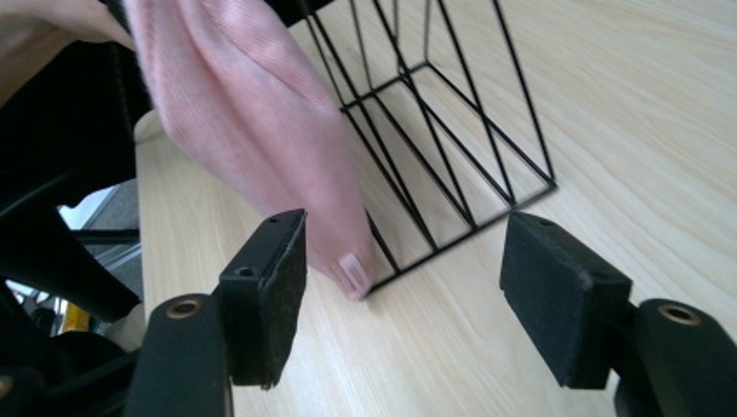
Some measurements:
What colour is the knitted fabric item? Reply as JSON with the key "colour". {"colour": "pink"}
Does the spot at pixel (195, 146) appear closer to the camera than the spot at pixel (73, 218) in this picture? Answer yes or no. yes
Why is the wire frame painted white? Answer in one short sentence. The wire frame isn't white; it is black.
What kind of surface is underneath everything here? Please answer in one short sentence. It is a light surface with a wood-grain pattern.
